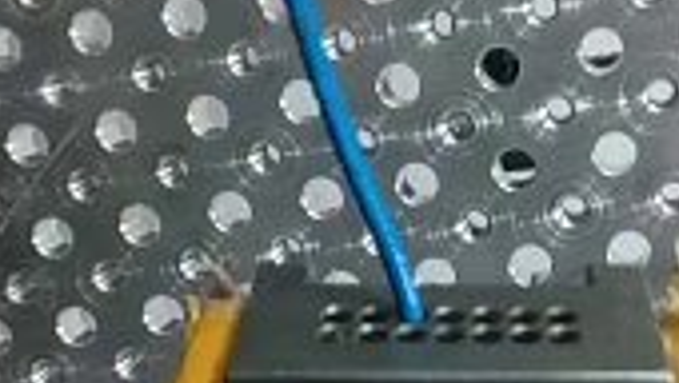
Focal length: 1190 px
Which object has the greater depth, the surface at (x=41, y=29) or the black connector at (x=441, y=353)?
The surface at (x=41, y=29)
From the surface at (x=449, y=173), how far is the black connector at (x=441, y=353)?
0.130 meters
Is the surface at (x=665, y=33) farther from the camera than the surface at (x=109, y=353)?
No
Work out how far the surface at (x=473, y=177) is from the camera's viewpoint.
0.241 meters
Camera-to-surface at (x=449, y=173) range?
0.242 meters
